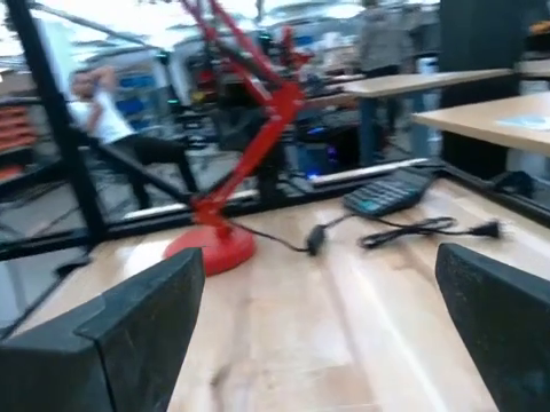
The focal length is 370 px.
> Give the 3D distance separating the lamp at x=282, y=103 and the spot at pixel x=494, y=255.
(a) 0.214m
(b) 0.331m
(b)
> For the spot at pixel x=494, y=255 and the spot at pixel x=358, y=215, whose distance to the camera is larger?
(a) the spot at pixel x=358, y=215
(b) the spot at pixel x=494, y=255
(a)
> Distance of the lamp at x=282, y=103 from the lens?
(a) 1.725m
(b) 0.493m
(c) 1.136m
(d) 0.749m
(b)
> What's the distance from my viewpoint to the spot at pixel x=237, y=253?
(a) 1.177m
(b) 2.505m
(c) 0.553m
(c)
> Measure the straight-line distance from the spot at pixel x=257, y=362 to the spot at pixel x=237, y=253.
(a) 0.308m
(b) 0.218m
(c) 0.155m
(d) 0.434m
(b)
> Compute the depth of the spot at pixel x=47, y=77 in camera coordinates.
(a) 0.349m
(b) 0.178m
(c) 1.343m
(d) 0.684m
(d)
